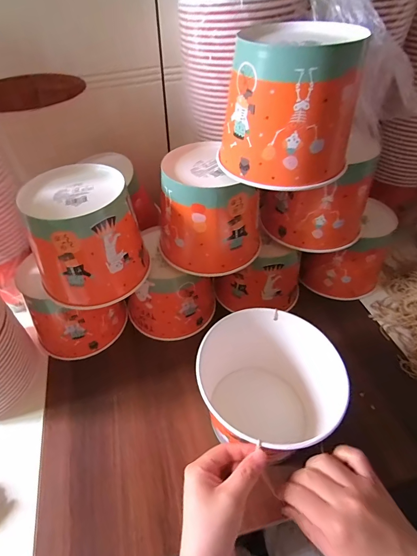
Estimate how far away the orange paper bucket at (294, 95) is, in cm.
36.1
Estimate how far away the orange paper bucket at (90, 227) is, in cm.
43.7
